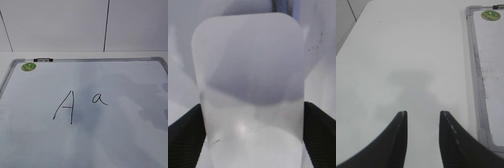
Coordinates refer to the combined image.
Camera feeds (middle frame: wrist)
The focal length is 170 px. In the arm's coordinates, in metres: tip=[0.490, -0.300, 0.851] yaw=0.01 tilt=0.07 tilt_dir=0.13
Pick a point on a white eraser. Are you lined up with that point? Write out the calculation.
White eraser: pixel (249, 70)
Where the gripper would land: (253, 113)
Offset right in the image ~ -0.003 m
Offset up in the image ~ 0.036 m
Image right, in the arm's axes = (cos(yaw), sin(yaw)) = (cos(0.01), sin(0.01)) = (1.000, 0.010)
Image up, in the arm's axes = (-sin(yaw), cos(yaw)) = (-0.010, 1.000)
Move = offset right * image right + offset up * image up = -0.003 * (1.000, 0.010) + 0.036 * (-0.010, 1.000) = (-0.003, 0.036) m
Goal = tip + move = (0.490, -0.300) + (-0.003, 0.036) = (0.487, -0.264) m
Distance to move = sqrt((-0.003)**2 + 0.036**2) = 0.036 m
Lined up (within 0.02 m)? 0.036 >= 0.02, so no
